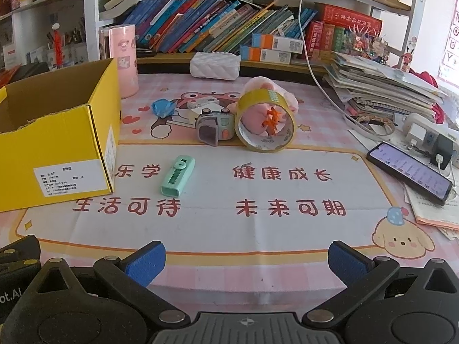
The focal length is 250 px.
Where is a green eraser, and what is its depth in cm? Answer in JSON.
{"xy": [178, 176], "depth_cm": 28.8}
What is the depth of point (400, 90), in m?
0.464
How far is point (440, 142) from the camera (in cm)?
37.9
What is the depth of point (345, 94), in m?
0.520
